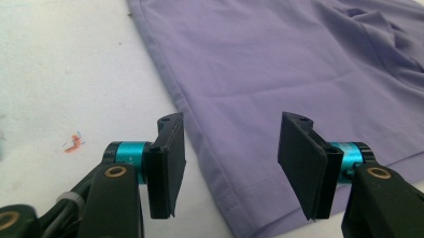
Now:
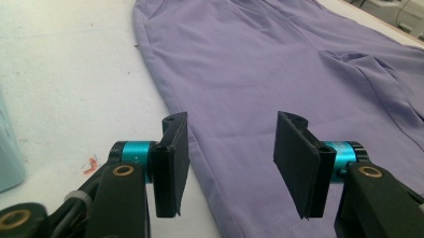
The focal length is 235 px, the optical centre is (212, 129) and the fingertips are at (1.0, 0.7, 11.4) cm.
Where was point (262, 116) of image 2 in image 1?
[257, 74]
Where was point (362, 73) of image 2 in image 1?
[364, 30]
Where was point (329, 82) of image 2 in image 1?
[331, 39]
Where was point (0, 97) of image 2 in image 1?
out of view
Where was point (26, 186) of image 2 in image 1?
[1, 165]
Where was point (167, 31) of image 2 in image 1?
out of view
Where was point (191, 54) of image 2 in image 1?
[187, 17]
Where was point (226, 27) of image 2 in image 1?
out of view
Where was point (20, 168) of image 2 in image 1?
out of view
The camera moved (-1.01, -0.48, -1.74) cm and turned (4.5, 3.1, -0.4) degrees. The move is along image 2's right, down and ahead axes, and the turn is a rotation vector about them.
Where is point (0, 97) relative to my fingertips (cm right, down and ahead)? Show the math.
Same point in image 1: out of view, so can't triangulate
Estimated depth: about 14.3 cm
Right of the camera: about -13.1 cm
Down from the camera: about -2.0 cm
From the fingertips = (right, down, depth) - fingertips = (-13.1, -2.0, 14.3) - (1.0, 0.7, 11.4) = (-14.1, -2.7, 2.9) cm
If I closed now, would that point be between the fingertips? no
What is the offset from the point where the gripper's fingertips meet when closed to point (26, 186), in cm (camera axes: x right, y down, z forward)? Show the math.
Same point in image 1: (1, 165)
Lens distortion: small
Corrected for the turn = (1, 165) rotated by (-4.5, -3.1, 0.4) degrees = (-27, 185)
Parallax in x = -27 - 26 = -53 px
Pixels from centre = -27 - 212 = -239 px
Depth = (focal length * move right - pixels from centre * move ahead) / parallax = (235 * (-1.01) - (-239) * (-1.74)) / (-53) = (-237.35 - 415.86) / (-53) = -653.21 / (-53) = 12.3 cm
Right of the camera: about -9.9 cm
Down from the camera: about 3.1 cm
From the fingertips = (right, down, depth) - fingertips = (-9.9, 3.1, 12.3) - (1.0, 0.7, 11.4) = (-10.9, 2.4, 0.9) cm
If I closed now, would that point be between the fingertips? no
